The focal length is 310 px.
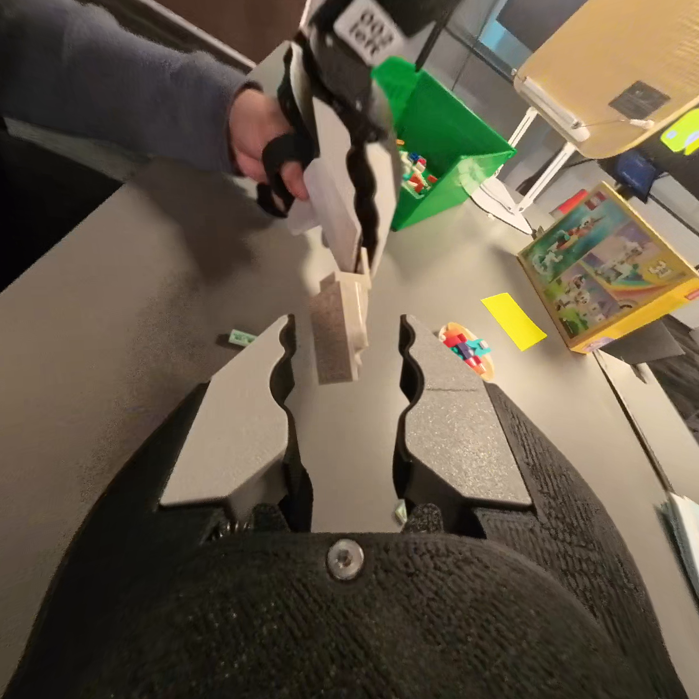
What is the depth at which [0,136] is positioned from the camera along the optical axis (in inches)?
11.90

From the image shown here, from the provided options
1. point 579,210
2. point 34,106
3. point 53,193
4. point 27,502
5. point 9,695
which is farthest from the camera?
point 579,210

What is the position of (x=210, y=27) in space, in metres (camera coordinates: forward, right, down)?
(2.006, -0.921, -2.139)

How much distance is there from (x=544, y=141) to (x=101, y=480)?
3065 millimetres

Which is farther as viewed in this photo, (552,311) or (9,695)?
(552,311)

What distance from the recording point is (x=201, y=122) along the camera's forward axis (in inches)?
8.90

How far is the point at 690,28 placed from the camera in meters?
0.424

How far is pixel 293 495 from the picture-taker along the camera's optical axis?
161 millimetres

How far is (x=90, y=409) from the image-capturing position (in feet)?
0.470

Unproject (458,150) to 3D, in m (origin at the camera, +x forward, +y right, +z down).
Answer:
(0.526, 0.189, -0.343)

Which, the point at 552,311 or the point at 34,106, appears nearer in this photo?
the point at 34,106

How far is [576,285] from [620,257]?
55 millimetres

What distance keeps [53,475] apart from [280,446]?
0.393 feet

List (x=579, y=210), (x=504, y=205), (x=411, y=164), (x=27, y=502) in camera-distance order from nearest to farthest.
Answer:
(x=27, y=502) < (x=579, y=210) < (x=411, y=164) < (x=504, y=205)

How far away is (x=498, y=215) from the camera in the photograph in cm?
59.5

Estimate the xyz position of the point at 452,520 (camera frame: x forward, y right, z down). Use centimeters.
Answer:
(6.7, 2.2, 3.6)

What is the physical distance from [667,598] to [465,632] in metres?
0.360

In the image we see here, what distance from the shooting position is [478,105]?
2430 mm

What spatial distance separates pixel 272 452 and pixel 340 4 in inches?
9.94

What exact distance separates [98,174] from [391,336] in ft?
1.300

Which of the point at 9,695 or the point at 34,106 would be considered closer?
the point at 9,695

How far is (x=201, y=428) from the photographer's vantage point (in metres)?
0.079

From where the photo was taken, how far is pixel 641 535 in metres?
0.283
